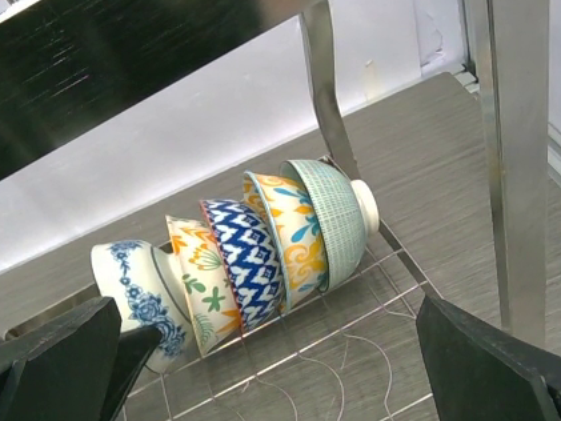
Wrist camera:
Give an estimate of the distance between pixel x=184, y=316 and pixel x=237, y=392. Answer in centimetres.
Roughly 10.2 cm.
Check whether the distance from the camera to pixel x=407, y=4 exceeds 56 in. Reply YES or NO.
NO.
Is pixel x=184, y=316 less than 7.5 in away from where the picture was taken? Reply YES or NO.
NO.
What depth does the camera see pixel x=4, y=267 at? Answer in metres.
Depth: 0.720 m.
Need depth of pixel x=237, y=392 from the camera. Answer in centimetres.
Pixel x=237, y=392 sits about 44.9 cm away.
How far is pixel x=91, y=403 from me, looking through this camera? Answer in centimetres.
The depth is 12.6 cm.
